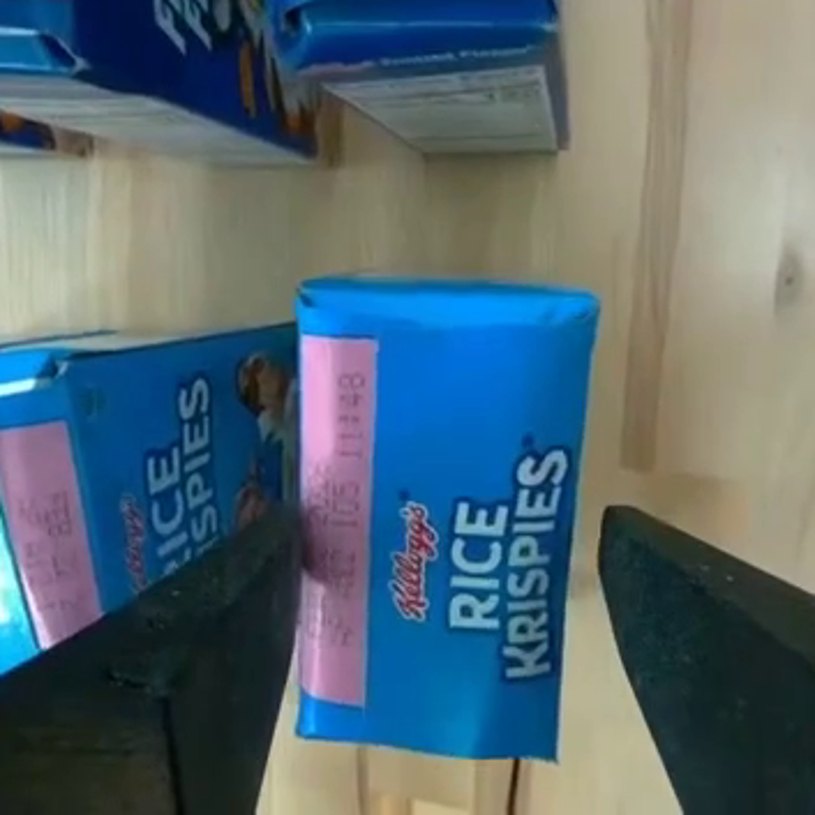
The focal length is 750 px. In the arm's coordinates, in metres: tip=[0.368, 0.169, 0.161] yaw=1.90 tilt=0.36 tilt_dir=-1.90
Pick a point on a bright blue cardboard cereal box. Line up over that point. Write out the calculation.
Bright blue cardboard cereal box: pixel (442, 361)
Spot straight below the gripper: (454, 536)
Offset right in the picture ≈ 0.000 m
Offset up in the picture ≈ 0.027 m
Picture right, in the arm's axes = (cos(yaw), sin(yaw)) = (cos(1.90), sin(1.90)) = (-0.323, 0.946)
Picture up, in the arm's axes = (-sin(yaw), cos(yaw)) = (-0.946, -0.323)
Move = offset right × picture right + offset up × picture up = 0.000 × (-0.323, 0.946) + 0.027 × (-0.946, -0.323) = (-0.026, -0.009) m
New position = tip + move = (0.368, 0.169) + (-0.026, -0.009) = (0.342, 0.160) m
Length of the move = √((-0.026)² + (-0.009)²) = 0.028 m
Lined up to begin with (within 0.02 m)? 0.028 ≥ 0.02, so no
